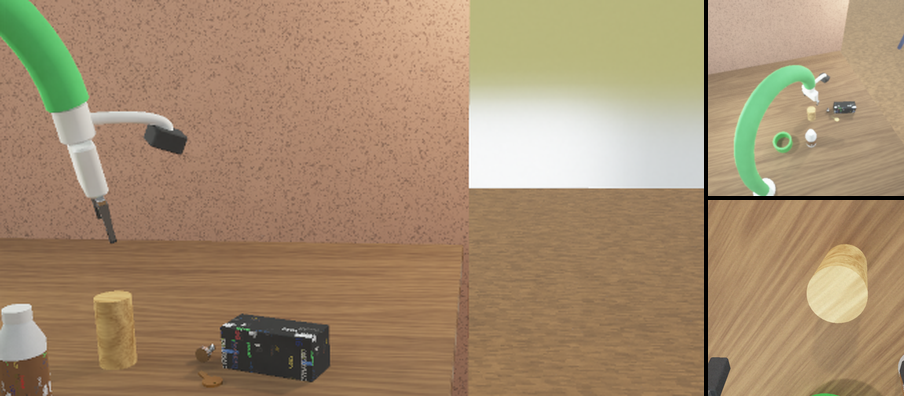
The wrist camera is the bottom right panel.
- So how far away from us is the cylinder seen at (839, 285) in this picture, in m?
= 0.188
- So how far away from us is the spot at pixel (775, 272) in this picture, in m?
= 0.289
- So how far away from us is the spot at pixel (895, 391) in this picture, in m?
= 0.313
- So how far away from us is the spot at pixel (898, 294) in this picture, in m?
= 0.269
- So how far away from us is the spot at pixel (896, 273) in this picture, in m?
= 0.261
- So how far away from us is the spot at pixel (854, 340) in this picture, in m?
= 0.299
